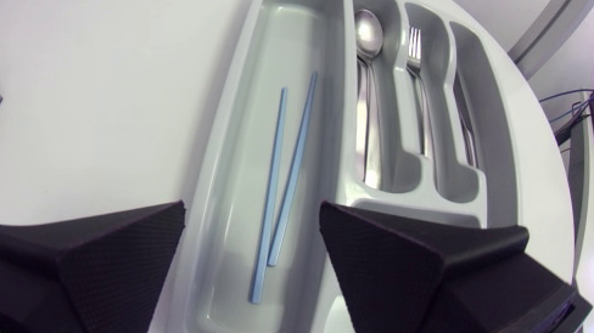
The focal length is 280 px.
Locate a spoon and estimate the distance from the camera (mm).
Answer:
(366, 35), 266 mm

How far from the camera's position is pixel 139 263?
7.1cm

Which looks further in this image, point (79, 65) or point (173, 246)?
point (79, 65)

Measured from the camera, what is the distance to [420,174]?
0.187 m

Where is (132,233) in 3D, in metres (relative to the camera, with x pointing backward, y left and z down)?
(-0.067, 0.046, 0.020)

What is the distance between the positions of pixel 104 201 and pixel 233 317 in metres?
0.130

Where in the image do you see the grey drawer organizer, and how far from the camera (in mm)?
[247, 199], 199 mm

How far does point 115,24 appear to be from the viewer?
0.764 feet

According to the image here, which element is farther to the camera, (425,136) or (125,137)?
(425,136)

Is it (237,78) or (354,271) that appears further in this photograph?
(237,78)

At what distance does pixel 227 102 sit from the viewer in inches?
6.68

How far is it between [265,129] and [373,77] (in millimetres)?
125

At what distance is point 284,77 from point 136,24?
7.04 inches

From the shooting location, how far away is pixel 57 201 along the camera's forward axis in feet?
0.530

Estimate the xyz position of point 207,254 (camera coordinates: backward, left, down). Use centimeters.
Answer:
(-16.5, 5.5, 5.8)

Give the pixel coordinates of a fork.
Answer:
[412, 48]

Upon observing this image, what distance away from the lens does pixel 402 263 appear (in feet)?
0.211

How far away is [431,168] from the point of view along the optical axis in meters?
0.190

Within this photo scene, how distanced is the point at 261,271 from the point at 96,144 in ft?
0.550

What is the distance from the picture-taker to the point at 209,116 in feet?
0.716
